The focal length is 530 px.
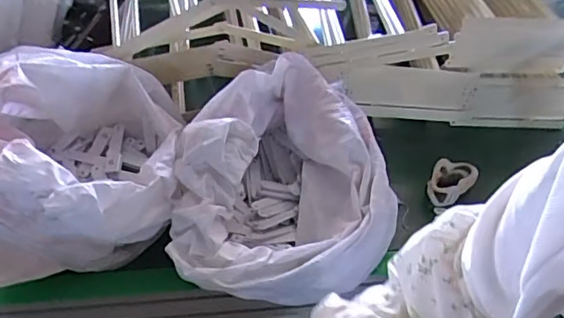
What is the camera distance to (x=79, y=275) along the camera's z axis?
2.292ft

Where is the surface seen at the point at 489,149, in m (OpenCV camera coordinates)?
(0.422, -0.018, 1.084)

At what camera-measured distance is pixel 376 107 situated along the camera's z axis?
103.4 cm

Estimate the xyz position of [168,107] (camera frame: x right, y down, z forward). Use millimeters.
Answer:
(-185, -83, 871)

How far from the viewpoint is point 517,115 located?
104.8cm

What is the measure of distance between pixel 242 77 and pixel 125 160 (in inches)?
8.76

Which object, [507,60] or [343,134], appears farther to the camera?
[507,60]

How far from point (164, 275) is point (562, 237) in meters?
0.595

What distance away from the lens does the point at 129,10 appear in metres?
1.094

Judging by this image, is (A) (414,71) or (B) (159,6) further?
(B) (159,6)

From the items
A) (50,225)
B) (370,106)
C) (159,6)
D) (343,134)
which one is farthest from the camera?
(159,6)

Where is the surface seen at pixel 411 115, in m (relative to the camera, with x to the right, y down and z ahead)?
(0.254, -0.085, 1.049)

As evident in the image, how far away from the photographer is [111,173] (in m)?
0.805

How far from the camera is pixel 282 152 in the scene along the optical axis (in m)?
0.906

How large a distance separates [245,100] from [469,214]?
1.647 ft

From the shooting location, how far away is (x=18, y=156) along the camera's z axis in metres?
0.617

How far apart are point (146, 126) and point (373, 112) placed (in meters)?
0.439

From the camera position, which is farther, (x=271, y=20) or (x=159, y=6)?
(x=159, y=6)

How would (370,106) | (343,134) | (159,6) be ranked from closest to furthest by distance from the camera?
(343,134) < (370,106) < (159,6)

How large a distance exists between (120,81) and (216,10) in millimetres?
199

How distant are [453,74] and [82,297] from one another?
0.721 meters

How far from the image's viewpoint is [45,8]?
103.2 cm

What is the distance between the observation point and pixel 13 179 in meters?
0.603
